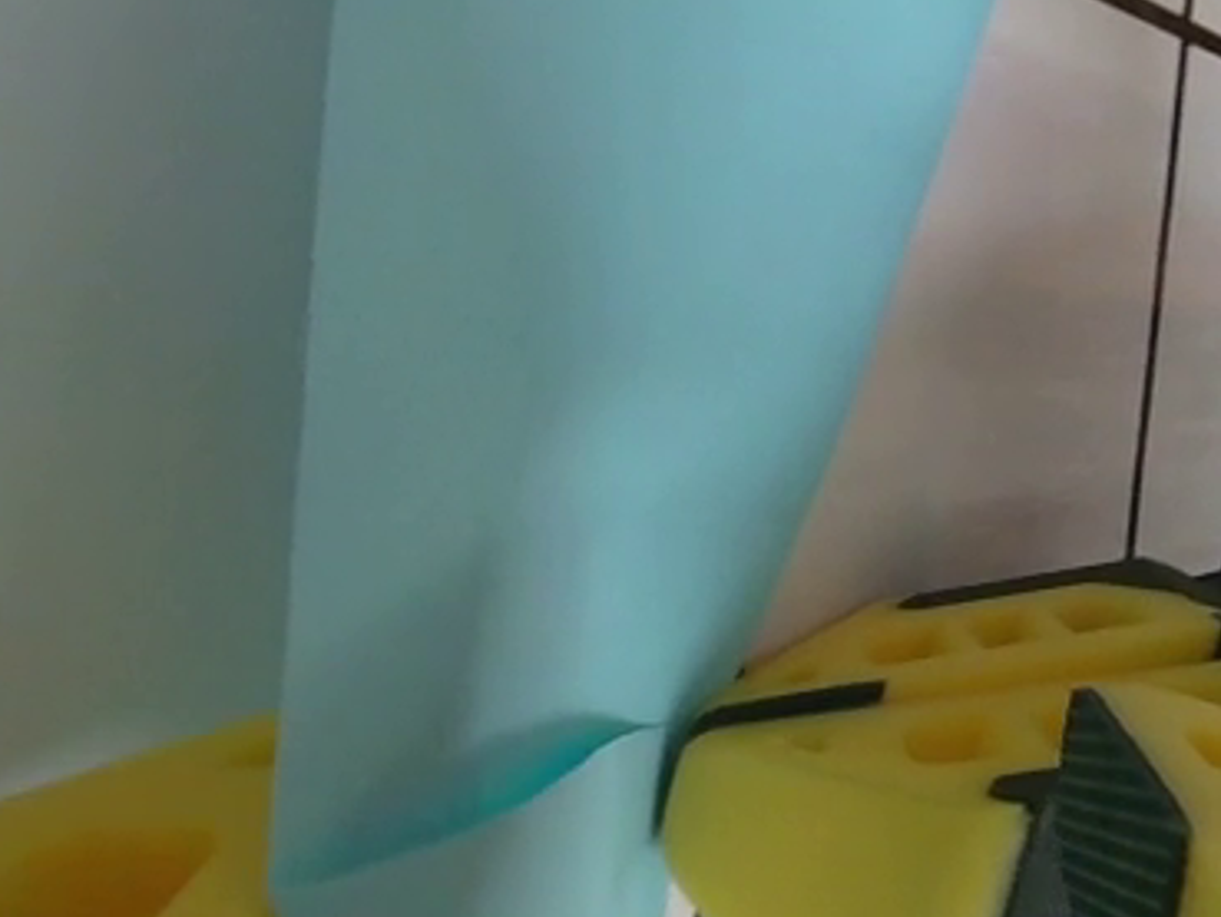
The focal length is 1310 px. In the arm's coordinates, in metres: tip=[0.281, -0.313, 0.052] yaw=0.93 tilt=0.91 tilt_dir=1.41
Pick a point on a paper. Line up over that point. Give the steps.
Paper: at (593, 355)
Spot straight below the gripper: (507, 643)
Gap right in the image ≈ 0.014 m
Gap up in the image ≈ 0.023 m
Image right, in the arm's axes = (cos(yaw), sin(yaw)) = (cos(0.93), sin(0.93)) = (0.598, 0.802)
Image up, in the arm's axes = (-sin(yaw), cos(yaw)) = (-0.802, 0.598)
Move = gap right * image right + gap up * image up = 0.014 * (0.598, 0.802) + 0.023 * (-0.802, 0.598) = (-0.010, 0.025) m
New position = tip + move = (0.281, -0.313) + (-0.010, 0.025) = (0.271, -0.288) m
Length of the move = sqrt((-0.010)^2 + 0.025^2) = 0.027 m
Lined up already (within 0.02 m)? 0.027 >= 0.02, so no
